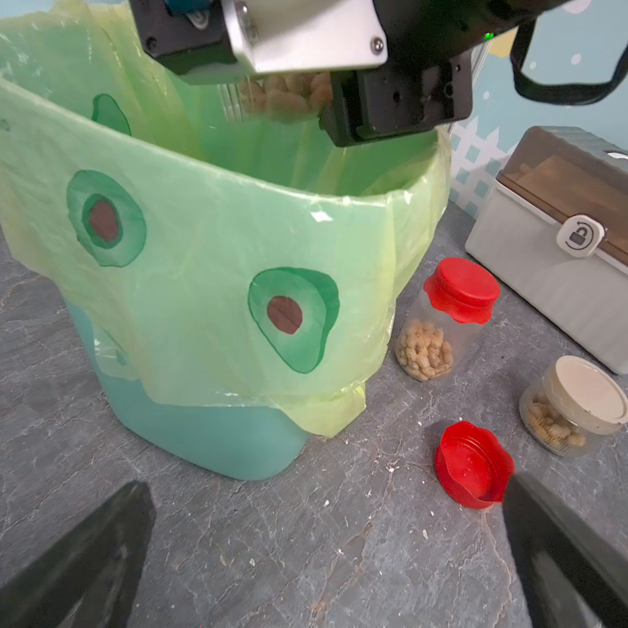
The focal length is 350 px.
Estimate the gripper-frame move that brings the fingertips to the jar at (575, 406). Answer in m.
Go 0.252 m to the right, 0.156 m down and 0.208 m forward.
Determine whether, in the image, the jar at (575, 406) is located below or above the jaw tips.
The jar at (575, 406) appears above the jaw tips in the image.
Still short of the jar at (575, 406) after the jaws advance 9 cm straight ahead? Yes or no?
Yes
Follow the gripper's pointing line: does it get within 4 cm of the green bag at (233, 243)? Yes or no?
No
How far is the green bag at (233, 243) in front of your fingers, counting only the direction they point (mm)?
57 mm forward.
